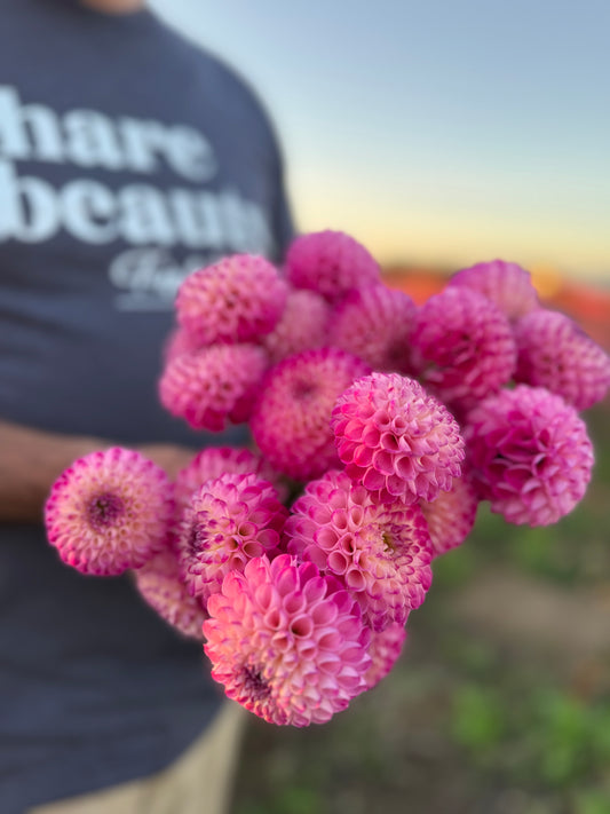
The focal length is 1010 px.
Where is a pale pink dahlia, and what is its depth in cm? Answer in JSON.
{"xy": [286, 642], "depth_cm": 38.5}
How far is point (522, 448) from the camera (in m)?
0.456
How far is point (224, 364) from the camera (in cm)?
49.0
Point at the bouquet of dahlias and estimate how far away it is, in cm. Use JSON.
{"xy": [334, 460], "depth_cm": 45.5}
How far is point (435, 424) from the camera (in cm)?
40.9
